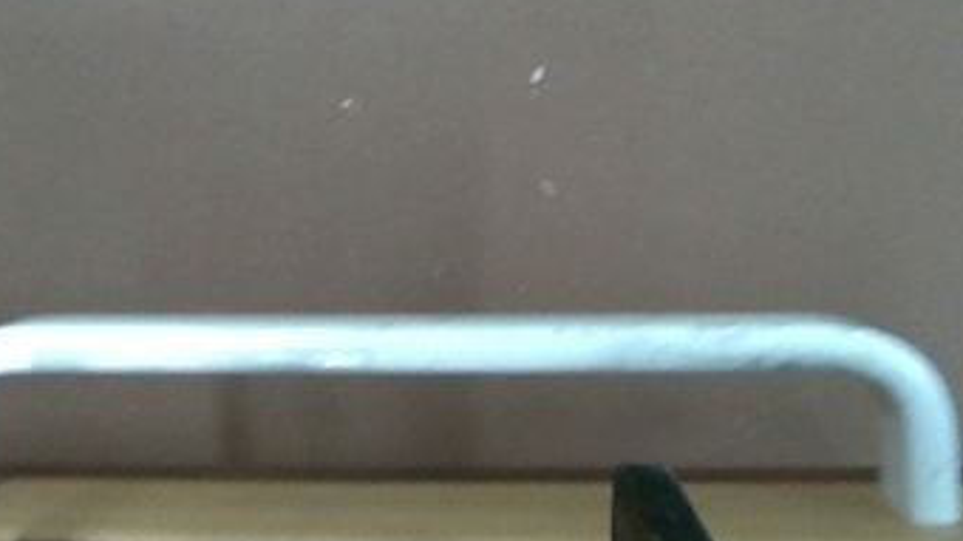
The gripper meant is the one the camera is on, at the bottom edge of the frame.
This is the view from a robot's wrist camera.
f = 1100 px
Euclidean distance to the white handle from fingertips	10.9 centimetres
